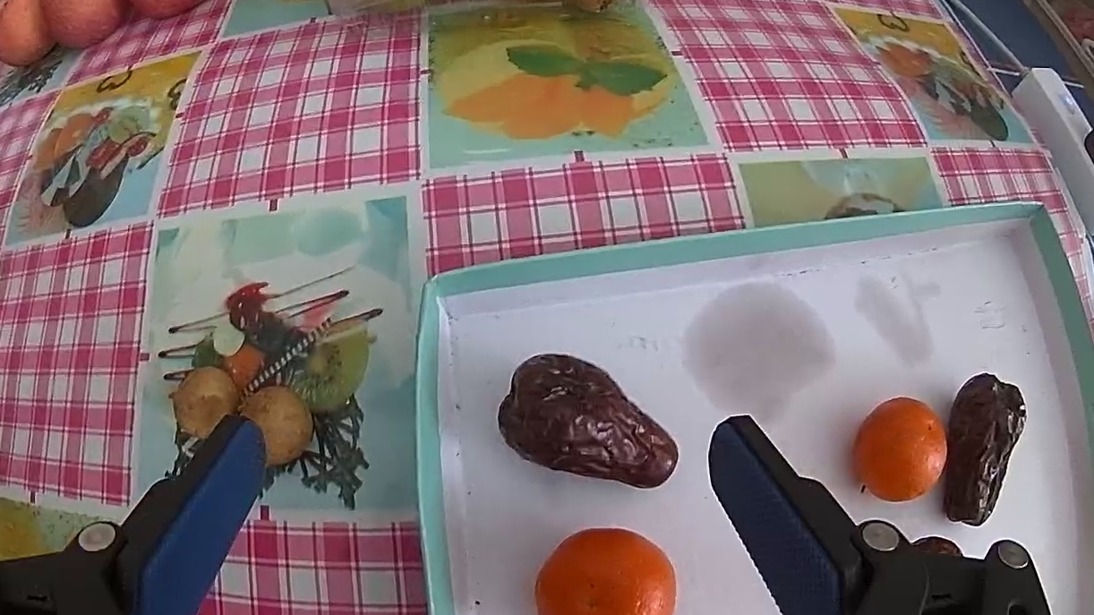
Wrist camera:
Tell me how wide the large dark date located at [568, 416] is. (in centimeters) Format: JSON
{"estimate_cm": 2.9}
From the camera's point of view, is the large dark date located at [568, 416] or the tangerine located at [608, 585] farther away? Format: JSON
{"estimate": "large dark date"}
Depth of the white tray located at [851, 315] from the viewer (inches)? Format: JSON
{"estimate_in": 7.0}
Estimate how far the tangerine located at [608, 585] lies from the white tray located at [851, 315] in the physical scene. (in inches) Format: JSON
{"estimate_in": 5.5}
